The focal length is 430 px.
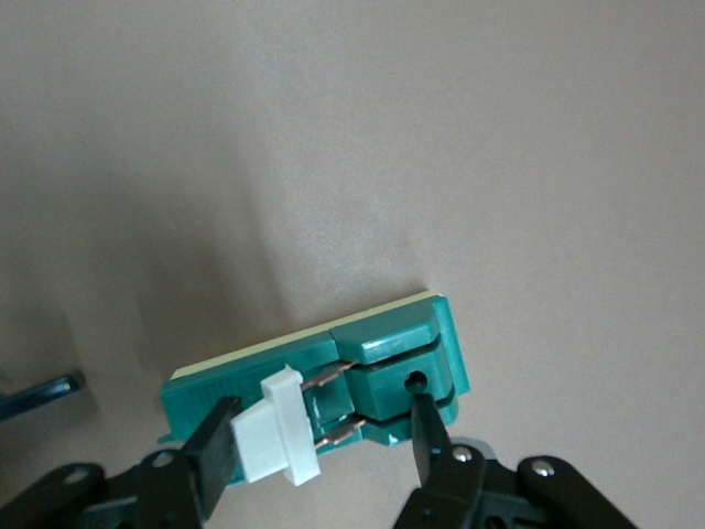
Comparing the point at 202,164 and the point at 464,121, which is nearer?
the point at 202,164

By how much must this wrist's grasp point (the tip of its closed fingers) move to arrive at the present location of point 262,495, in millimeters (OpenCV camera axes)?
(-31, 45, 29)

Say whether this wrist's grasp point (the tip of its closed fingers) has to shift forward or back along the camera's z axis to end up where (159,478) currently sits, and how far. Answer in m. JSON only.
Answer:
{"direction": "back", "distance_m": 0.057}

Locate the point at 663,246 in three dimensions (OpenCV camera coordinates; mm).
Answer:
(168, -11, 231)

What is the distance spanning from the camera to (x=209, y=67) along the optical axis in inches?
7.09

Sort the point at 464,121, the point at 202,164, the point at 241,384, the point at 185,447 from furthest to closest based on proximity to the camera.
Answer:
the point at 464,121 > the point at 202,164 > the point at 241,384 > the point at 185,447

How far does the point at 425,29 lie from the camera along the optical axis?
19.8 centimetres

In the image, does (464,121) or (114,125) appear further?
(464,121)

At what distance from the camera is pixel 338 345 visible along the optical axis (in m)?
0.16

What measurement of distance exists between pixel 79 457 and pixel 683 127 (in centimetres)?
33.7

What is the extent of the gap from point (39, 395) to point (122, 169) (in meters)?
0.09

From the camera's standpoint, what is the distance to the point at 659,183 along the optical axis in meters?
0.23

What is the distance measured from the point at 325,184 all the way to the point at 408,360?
87 millimetres

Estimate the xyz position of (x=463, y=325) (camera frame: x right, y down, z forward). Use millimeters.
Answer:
(53, 29, 209)

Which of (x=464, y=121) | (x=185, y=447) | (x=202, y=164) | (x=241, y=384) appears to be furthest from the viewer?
(x=464, y=121)

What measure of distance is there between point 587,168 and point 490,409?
0.438 feet

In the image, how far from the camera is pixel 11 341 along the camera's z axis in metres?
0.17

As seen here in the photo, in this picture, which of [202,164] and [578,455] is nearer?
[202,164]

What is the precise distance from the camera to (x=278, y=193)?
0.19 metres

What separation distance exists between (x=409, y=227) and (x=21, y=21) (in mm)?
177

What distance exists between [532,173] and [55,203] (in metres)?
0.21

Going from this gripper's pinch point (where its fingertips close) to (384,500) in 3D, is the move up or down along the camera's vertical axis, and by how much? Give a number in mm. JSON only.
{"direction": "down", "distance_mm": 54}

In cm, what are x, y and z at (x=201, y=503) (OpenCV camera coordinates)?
(-4.3, 6.5, 11.7)

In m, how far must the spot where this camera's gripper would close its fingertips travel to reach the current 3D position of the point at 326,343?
0.03

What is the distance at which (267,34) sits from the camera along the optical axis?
7.26 inches

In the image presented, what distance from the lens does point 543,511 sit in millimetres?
93

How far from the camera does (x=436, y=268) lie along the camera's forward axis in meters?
0.20
